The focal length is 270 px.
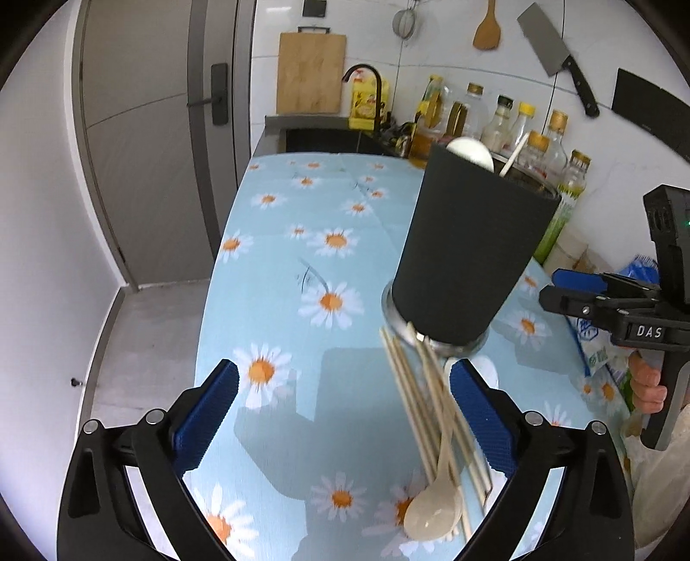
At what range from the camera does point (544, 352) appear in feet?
0.771

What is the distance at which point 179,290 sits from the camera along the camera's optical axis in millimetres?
1369

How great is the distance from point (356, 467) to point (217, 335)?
15.9 cm

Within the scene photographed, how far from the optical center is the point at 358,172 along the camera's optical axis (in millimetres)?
532

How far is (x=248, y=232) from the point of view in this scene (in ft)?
1.092

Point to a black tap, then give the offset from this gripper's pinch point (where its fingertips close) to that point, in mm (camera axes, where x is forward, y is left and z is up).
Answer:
(378, 95), offset (642, -113, 733)

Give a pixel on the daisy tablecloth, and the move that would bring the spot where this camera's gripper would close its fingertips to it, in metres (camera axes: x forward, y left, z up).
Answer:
(301,268), offset (0.162, 0.050, 0.058)

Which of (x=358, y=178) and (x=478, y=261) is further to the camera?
(x=358, y=178)

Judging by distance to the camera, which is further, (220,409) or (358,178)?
(358,178)

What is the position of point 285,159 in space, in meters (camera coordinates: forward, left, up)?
(0.564, 0.145, 0.303)

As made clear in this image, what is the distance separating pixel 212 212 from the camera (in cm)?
114.7

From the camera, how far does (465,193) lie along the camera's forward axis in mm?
143

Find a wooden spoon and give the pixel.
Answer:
(436,513)

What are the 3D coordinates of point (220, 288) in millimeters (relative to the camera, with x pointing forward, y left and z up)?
(257, 132, 0)

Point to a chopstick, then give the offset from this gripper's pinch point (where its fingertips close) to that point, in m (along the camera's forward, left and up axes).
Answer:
(515, 153), offset (0.036, -0.139, 0.146)

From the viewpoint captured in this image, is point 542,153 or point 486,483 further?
point 542,153

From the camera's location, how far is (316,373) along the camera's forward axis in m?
0.204

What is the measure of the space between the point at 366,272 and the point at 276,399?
0.170 m

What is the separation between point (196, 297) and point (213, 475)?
4.729 ft

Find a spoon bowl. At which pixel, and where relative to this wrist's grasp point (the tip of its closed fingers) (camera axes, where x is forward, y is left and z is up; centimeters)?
(469, 151), offset (0.9, -7.8, 12.2)

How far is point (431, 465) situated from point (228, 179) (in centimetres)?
124.4

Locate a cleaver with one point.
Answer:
(556, 56)

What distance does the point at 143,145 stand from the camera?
2.598 feet
